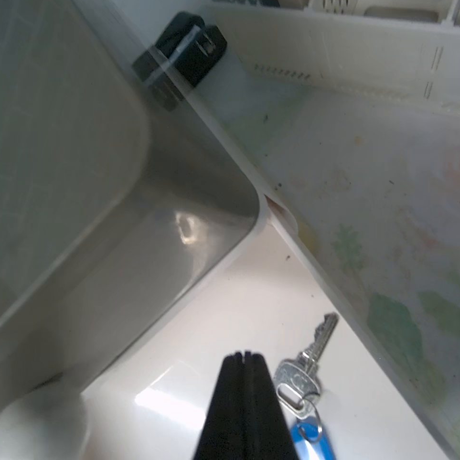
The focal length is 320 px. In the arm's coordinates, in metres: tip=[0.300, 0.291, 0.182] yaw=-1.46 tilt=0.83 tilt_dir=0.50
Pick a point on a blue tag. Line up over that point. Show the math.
Blue tag: pixel (306, 427)
Going straight down, the gripper lands at: (303, 330)
Offset right in the picture ≈ -0.002 m
Offset up in the picture ≈ -0.044 m
Picture right, in the arm's axes = (cos(yaw), sin(yaw)) = (cos(-1.46), sin(-1.46)) = (0.111, -0.994)
Picture up, in the arm's axes = (-sin(yaw), cos(yaw)) = (0.994, 0.111)
Move = offset right × picture right + offset up × picture up = -0.002 × (0.111, -0.994) + (-0.044) × (0.994, 0.111) = (-0.044, -0.003) m
Target = tip + move = (0.300, 0.291) + (-0.044, -0.003) = (0.256, 0.288) m
Length of the move = √((-0.044)² + (-0.003)²) = 0.044 m
Already lined up (within 0.02 m)? 0.044 ≥ 0.02, so no
